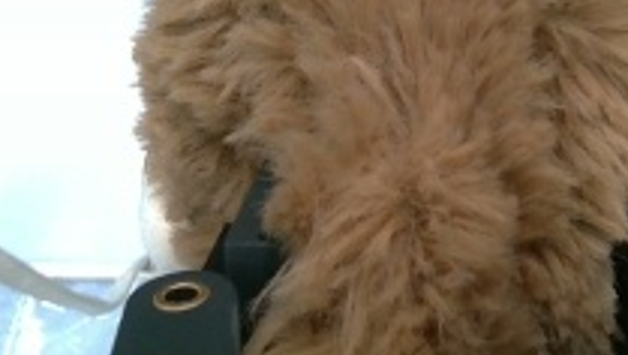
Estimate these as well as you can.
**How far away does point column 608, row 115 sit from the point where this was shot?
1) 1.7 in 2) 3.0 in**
2)

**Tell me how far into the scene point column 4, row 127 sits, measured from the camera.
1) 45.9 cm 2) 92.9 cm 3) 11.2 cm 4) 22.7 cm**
1)

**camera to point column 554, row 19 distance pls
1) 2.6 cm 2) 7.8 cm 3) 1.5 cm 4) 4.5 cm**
2)

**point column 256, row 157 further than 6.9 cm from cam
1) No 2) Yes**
2)

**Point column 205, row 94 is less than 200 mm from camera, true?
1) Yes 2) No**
1)

